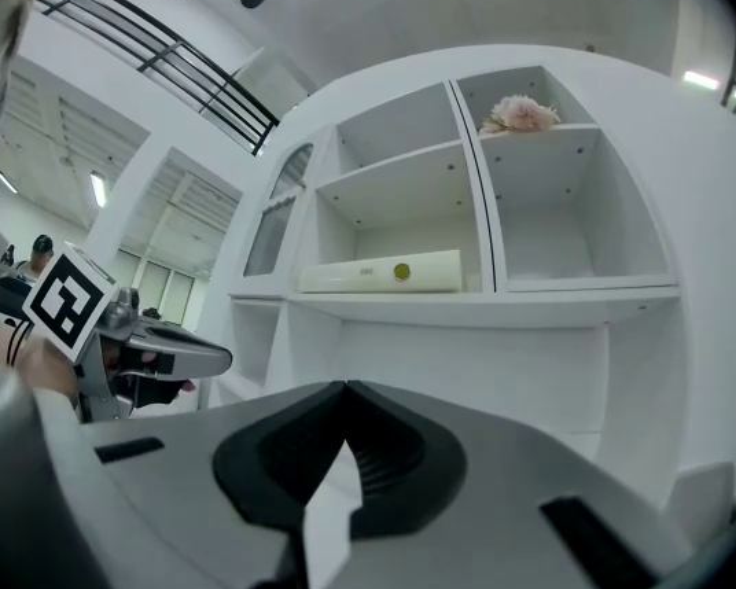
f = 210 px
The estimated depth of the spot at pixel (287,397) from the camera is 0.09 m.
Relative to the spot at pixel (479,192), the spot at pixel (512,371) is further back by 0.10 m.
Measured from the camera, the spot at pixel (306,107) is 1.60 m away.
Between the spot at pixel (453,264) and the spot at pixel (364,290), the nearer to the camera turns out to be the spot at pixel (453,264).
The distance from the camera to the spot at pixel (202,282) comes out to 3.86 m.
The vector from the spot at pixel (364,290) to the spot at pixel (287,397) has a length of 0.27 m.
